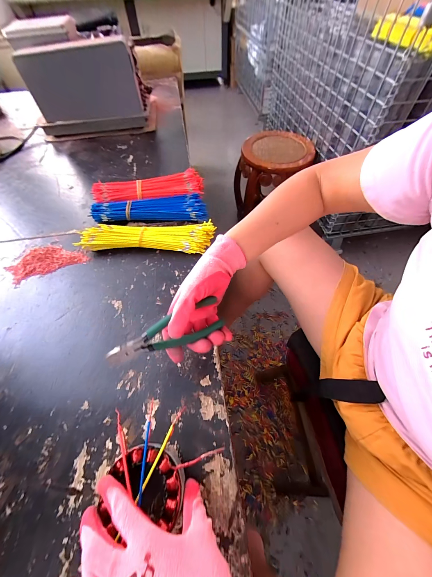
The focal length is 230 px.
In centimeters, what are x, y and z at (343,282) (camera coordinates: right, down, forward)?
(24.7, -1.2, 44.7)

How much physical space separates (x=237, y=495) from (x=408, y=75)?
0.987m

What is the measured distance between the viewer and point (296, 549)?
1.994 ft

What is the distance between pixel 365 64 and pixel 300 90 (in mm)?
407

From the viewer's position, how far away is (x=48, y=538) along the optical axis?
0.835 feet

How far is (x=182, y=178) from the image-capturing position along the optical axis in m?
0.548

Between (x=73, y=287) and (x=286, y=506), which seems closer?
(x=73, y=287)

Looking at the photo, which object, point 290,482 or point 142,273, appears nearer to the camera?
point 142,273

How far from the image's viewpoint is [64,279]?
44.3 cm

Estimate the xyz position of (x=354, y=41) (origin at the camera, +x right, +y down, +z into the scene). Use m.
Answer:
(0.433, -0.770, 0.720)

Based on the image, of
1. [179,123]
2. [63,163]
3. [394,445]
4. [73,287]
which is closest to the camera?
[394,445]

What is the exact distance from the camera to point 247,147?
3.304 ft

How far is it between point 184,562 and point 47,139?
3.331ft

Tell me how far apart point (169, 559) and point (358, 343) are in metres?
0.366

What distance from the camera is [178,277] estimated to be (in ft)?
1.422

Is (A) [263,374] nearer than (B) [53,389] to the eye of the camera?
No

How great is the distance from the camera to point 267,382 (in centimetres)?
84.7

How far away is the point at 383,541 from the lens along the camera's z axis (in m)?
0.268

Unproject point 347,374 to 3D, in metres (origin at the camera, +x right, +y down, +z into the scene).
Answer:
(0.209, 0.137, 0.365)

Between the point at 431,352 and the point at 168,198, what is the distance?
51.1 centimetres

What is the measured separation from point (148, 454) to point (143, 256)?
332mm

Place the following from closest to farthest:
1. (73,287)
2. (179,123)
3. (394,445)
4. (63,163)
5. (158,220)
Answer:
(394,445), (73,287), (158,220), (63,163), (179,123)

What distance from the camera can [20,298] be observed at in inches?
16.69
